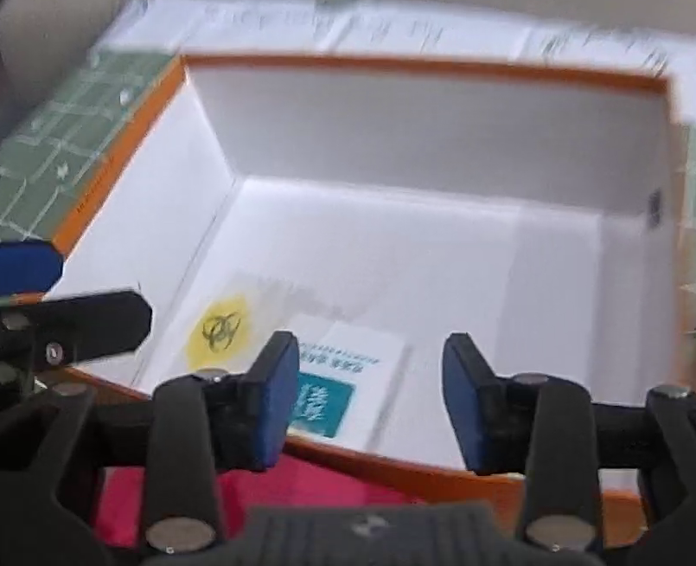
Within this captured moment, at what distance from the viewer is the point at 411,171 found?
15.54 inches

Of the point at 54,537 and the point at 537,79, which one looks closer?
the point at 54,537

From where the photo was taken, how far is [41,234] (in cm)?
47.1

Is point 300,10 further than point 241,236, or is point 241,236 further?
point 300,10

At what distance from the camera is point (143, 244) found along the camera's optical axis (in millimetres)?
368

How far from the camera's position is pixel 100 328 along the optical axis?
147 mm

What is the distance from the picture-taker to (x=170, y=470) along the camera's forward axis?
0.08 m

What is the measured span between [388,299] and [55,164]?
33.5 cm

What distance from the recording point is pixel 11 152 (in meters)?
0.55

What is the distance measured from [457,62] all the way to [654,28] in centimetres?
28.9

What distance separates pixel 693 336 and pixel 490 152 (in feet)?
0.51

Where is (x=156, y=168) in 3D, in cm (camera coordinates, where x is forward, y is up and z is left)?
(37.0, 6.6, 11.4)

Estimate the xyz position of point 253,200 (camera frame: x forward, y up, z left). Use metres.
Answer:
(0.442, 0.056, 0.065)

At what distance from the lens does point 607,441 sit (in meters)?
0.09

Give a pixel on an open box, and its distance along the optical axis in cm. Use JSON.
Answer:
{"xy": [418, 71], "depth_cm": 32.6}

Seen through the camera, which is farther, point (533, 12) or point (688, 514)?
point (533, 12)

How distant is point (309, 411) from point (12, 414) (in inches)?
9.51

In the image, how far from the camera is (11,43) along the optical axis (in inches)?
33.76
